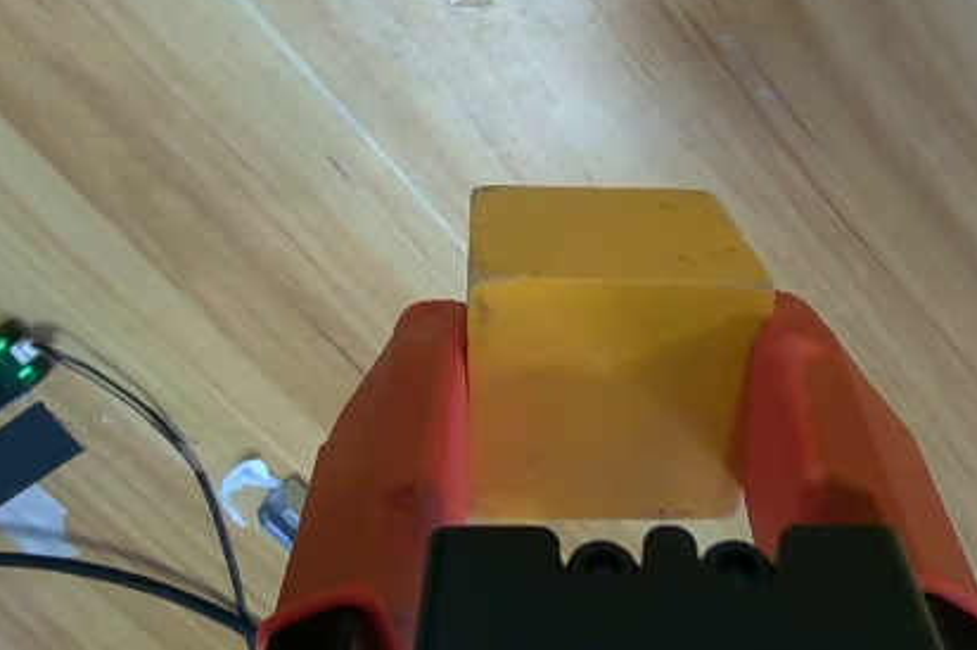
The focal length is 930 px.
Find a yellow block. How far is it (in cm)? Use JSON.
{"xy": [620, 300], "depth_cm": 12.5}
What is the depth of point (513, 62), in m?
0.265
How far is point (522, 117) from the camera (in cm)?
27.2
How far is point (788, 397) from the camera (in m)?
0.115
